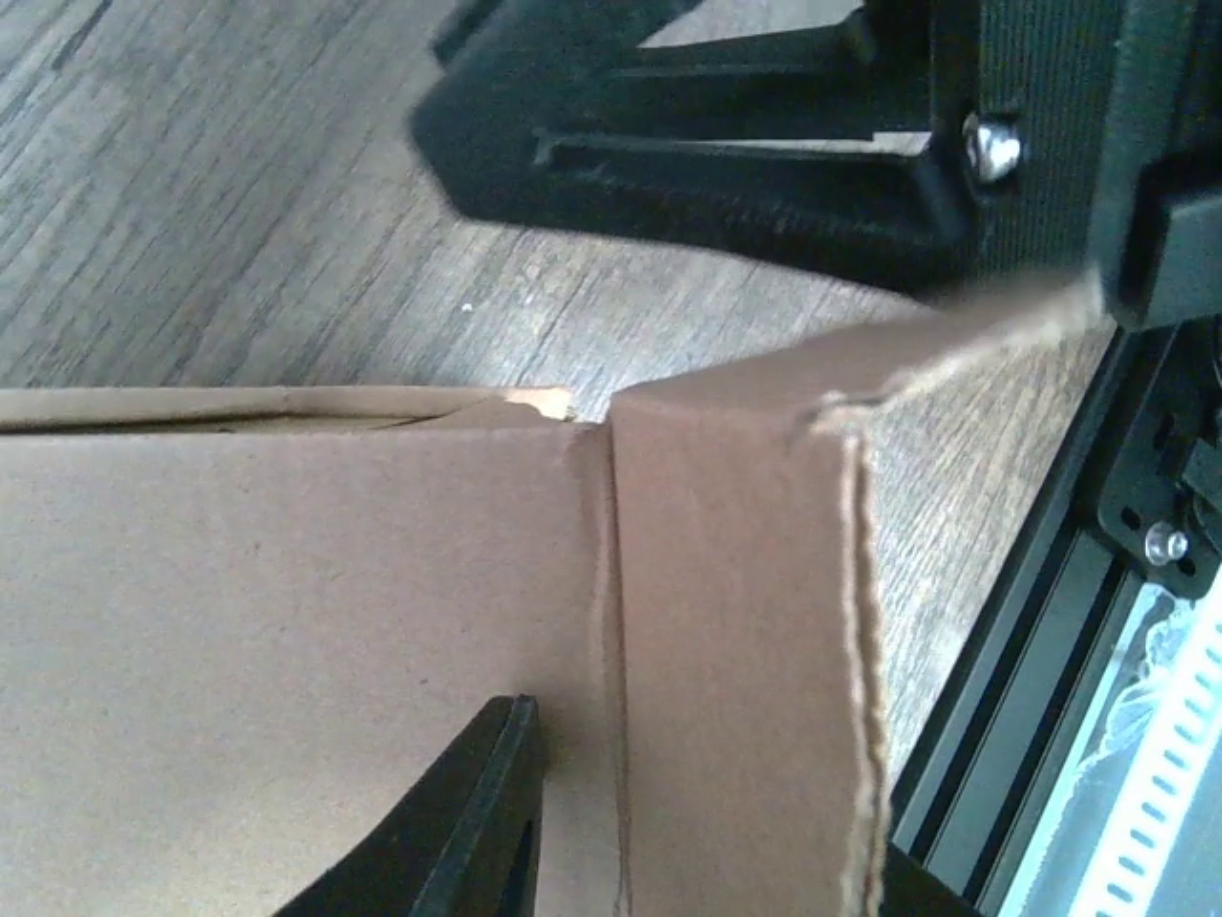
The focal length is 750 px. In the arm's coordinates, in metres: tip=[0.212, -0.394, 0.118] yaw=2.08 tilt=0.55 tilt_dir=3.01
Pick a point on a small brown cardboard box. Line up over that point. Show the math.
Small brown cardboard box: at (270, 593)
Spot straight below the gripper: (623, 737)
Gap right in the picture ≈ -0.043 m
Gap up in the picture ≈ 0.017 m
Picture right, in the arm's axes = (cos(yaw), sin(yaw)) = (cos(2.08), sin(2.08)) = (-0.487, 0.873)
Picture up, in the arm's axes = (-sin(yaw), cos(yaw)) = (-0.873, -0.487)
Move = gap right × picture right + gap up × picture up = -0.043 × (-0.487, 0.873) + 0.017 × (-0.873, -0.487) = (0.006, -0.046) m
Target = tip + move = (0.212, -0.394) + (0.006, -0.046) = (0.218, -0.440) m
Distance to move = √(0.006² + (-0.046)²) = 0.046 m
Lined up to begin with (within 0.02 m)? 0.046 ≥ 0.02, so no
